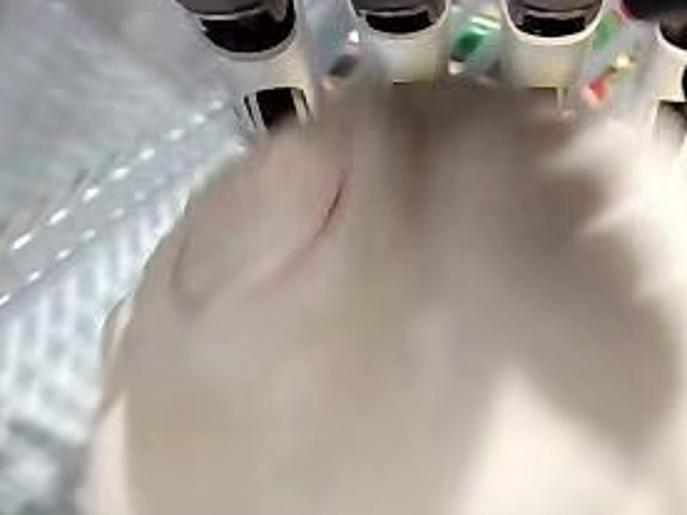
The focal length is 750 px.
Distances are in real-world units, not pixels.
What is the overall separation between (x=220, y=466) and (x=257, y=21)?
68mm

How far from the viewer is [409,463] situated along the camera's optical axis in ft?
0.294

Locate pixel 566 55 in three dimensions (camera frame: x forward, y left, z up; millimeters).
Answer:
(132, -39, 35)

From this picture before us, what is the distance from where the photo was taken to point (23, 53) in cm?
18.3

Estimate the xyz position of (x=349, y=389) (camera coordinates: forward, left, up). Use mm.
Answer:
(97, -1, -17)

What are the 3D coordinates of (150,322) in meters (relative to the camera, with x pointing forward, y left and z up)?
(0.127, 0.030, -0.011)

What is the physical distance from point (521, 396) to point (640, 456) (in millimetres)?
17

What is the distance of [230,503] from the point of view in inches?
3.99

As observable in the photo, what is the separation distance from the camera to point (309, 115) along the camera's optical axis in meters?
0.133

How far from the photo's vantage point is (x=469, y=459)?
0.087 m

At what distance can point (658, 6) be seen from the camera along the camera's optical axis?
0.063 meters

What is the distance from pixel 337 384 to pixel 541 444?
28 mm

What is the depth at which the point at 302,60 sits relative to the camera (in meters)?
0.141

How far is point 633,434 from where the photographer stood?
0.086 meters

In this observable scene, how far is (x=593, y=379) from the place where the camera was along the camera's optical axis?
0.088 meters
